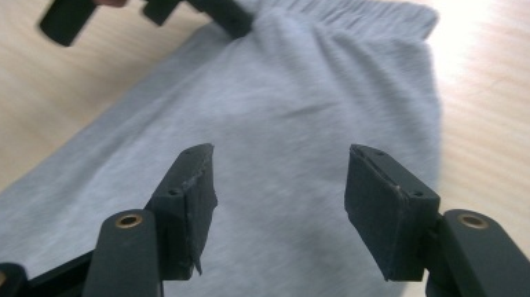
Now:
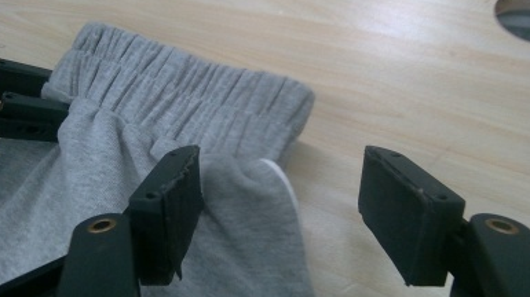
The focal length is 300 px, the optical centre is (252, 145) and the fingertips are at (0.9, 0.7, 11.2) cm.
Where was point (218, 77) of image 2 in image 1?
[374, 4]
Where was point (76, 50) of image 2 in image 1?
out of view
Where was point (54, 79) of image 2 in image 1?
out of view
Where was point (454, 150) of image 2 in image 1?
[507, 78]
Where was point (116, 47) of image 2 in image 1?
out of view
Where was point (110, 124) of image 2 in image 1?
[298, 20]
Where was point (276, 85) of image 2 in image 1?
[416, 9]
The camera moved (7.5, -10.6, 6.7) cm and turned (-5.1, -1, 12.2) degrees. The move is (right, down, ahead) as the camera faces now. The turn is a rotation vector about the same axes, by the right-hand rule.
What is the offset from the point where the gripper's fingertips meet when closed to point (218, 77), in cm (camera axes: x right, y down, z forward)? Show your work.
In image 1: (374, 4)
Lens distortion: small
With the camera's turn undone = (374, 4) rotated by (5.1, 1, -12.2) degrees = (349, -56)
Disparity in y = -56 - 77 = -133 px
Pixels from centre = -56 - 145 = -201 px
Depth = (focal length · move down - pixels from centre · move ahead) / disparity = (300 · (-10.6) - (-201) · 6.7) / (-133) = (-3180 - (-1346.7)) / (-133) = -1833.3 / (-133) = 13.8 cm
Right of the camera = (x - centre x) · depth / focal length = (218 - 252) · 13.8 / 300 = -1.6 cm
Down from the camera = (y - centre y) · depth / focal length = (77 - 145) · 13.8 / 300 = -3.1 cm
From the fingertips = (right, down, depth) - fingertips = (-1.6, -3.1, 13.8) - (0.9, 0.7, 11.2) = (-2.5, -3.8, 2.6) cm
Between the fingers? no
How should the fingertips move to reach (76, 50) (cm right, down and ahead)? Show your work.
In image 1: out of view, so can't triangulate
Estimated depth ≈ 16.8 cm
Right of the camera ≈ -10.0 cm
Down from the camera ≈ -5.4 cm
From the fingertips = (right, down, depth) - fingertips = (-10.0, -5.4, 16.8) - (0.9, 0.7, 11.2) = (-10.9, -6.1, 5.6) cm
Between the fingers? no
